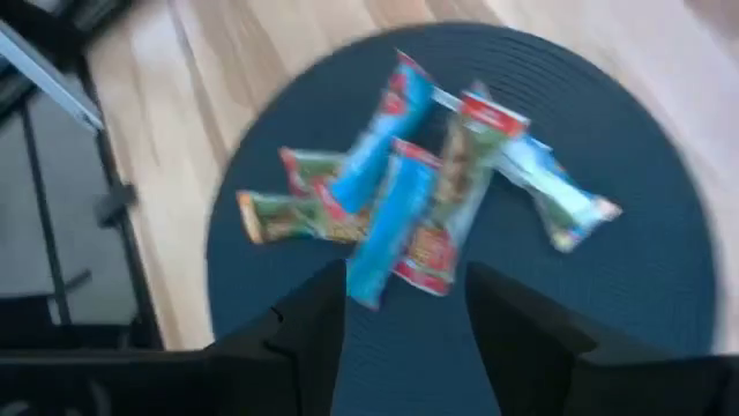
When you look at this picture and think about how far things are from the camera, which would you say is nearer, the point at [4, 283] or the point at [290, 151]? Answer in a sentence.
Of the point at [4, 283] and the point at [290, 151], the camera is closer to the point at [290, 151].
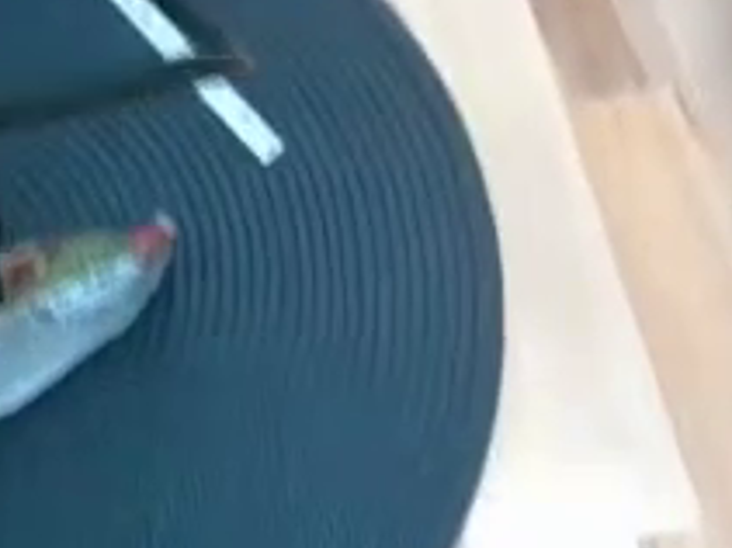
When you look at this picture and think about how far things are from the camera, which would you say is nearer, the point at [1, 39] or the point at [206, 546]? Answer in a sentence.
Of the point at [1, 39] and the point at [206, 546], the camera is closer to the point at [206, 546].
